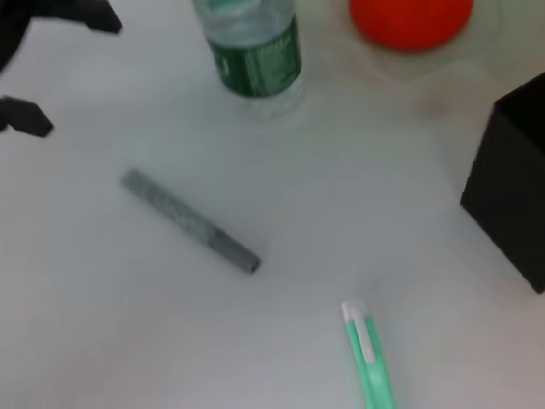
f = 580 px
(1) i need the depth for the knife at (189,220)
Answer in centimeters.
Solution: It's roughly 37.0cm from the lens.
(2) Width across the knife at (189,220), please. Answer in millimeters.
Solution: It measures about 14mm.
